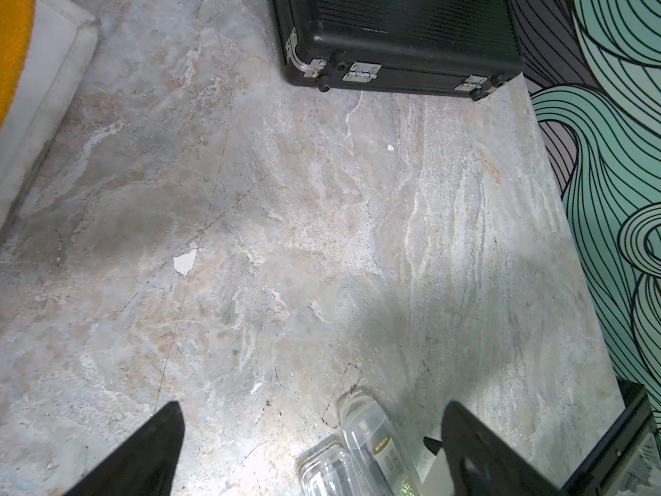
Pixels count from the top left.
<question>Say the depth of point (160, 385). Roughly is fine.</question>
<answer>20 centimeters.</answer>
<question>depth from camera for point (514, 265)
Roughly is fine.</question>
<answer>40 centimeters.</answer>
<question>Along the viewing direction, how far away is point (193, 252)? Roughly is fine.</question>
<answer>22 centimeters.</answer>
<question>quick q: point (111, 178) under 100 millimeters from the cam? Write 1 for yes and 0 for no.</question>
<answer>0</answer>
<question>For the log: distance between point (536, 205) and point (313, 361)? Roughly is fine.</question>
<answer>41 centimeters.</answer>
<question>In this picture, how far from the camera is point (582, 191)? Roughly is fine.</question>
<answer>51 centimeters.</answer>
